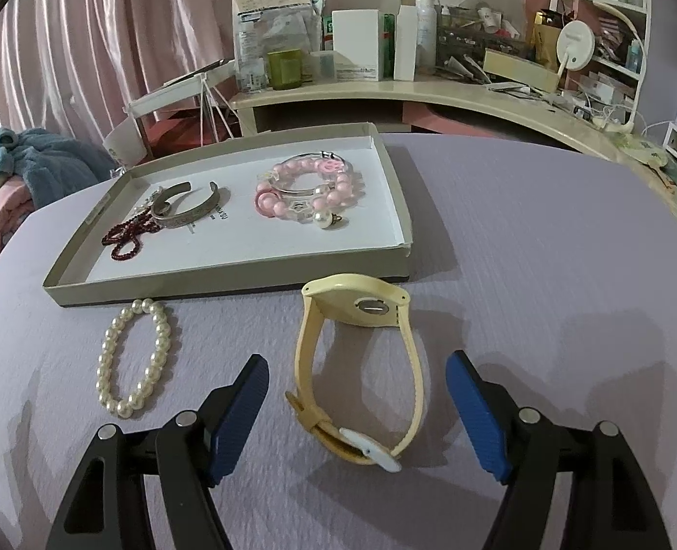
Guess how far point <230, 289> is from the lens. I need it in centimetres. Round it. 17 centimetres
depth of the pale yellow watch seen at <359, 367>
I need it in centimetres. Round it. 14 centimetres
How far is point <371, 209> from where the picture was taken (centimetres)? Round it. 21 centimetres
Range to the curved cream desk seen at <456, 95> (centimetres)? Round it. 51 centimetres
please estimate depth for point <252, 308>
I need it in centimetres. Round it. 16 centimetres
Which is nearer to us in this shot, the shallow grey tray seen at <233, 284> or point <201, 73>? the shallow grey tray seen at <233, 284>
